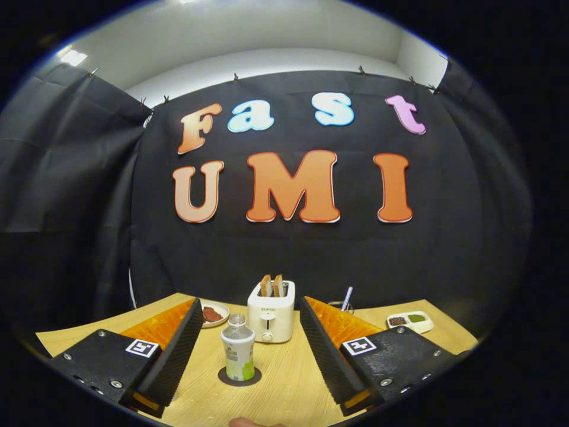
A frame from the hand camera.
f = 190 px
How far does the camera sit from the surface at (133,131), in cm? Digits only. 92.1
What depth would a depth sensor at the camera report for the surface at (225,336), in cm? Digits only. 24.6
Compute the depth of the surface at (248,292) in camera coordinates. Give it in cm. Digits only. 70.6
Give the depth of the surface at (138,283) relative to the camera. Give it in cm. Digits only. 82.4
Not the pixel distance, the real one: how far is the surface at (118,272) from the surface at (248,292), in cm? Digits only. 77.8
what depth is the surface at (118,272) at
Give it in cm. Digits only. 74.0
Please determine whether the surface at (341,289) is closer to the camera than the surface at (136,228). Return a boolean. True
